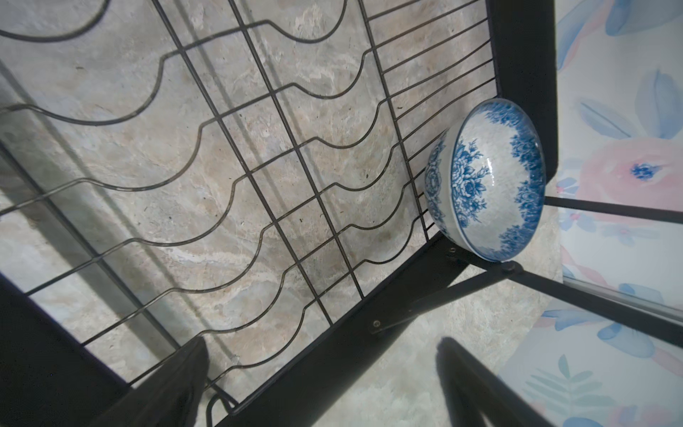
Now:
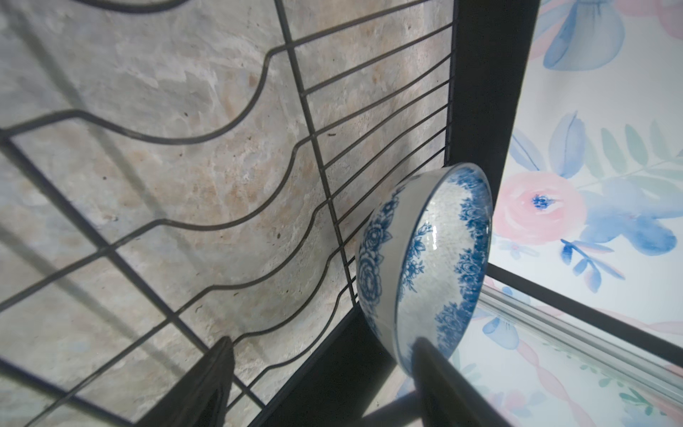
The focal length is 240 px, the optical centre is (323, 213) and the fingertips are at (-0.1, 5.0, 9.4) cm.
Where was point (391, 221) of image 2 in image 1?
[444, 137]
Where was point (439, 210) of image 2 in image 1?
[493, 153]
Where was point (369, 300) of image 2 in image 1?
[434, 194]
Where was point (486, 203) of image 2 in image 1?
[532, 136]
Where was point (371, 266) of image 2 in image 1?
[433, 169]
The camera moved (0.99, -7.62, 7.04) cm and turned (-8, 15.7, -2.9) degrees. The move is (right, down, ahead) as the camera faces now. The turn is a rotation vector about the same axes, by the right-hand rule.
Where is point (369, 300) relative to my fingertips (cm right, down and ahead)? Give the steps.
In image 1: (434, 194)
Lens distortion: small
Without the rotation = (434, 194) rotated by (8, -15.7, 2.9) degrees = (364, 166)
Disparity in y = 166 − 300 = -134 px
Pixels from centre = 166 − 213 = -47 px
Depth = (focal length × move down − pixels from centre × move ahead) / disparity = (240 × (-7.62) − (-47) × 7.04) / (-134) = (-1828.8 − (-330.88)) / (-134) = -1497.92 / (-134) = 11.2 cm
Right of the camera ≈ 2.2 cm
Down from the camera ≈ 3.8 cm
From the fingertips = (right, down, depth) − fingertips = (2.2, 3.8, 11.2) − (-0.1, 5.0, 9.4) = (2.3, -1.2, 1.8) cm
Would closing now pinch that exact spot? no
